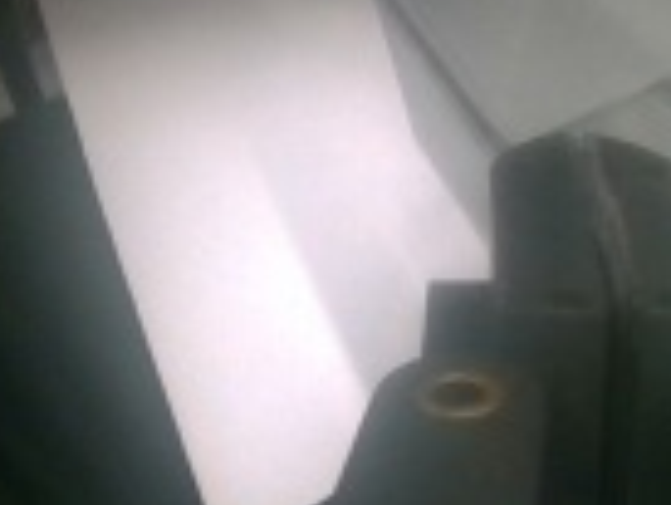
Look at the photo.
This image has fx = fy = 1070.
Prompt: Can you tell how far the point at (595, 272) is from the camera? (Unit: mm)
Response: That's 84 millimeters.

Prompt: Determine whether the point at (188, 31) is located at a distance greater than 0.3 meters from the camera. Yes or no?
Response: no

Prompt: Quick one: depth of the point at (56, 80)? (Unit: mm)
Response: 250 millimeters or so.

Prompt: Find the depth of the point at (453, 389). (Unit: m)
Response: Somewhere near 0.08 meters.

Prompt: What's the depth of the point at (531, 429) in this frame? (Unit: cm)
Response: Depth: 7 centimeters.

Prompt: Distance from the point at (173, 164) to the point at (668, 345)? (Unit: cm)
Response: Around 15 centimeters.

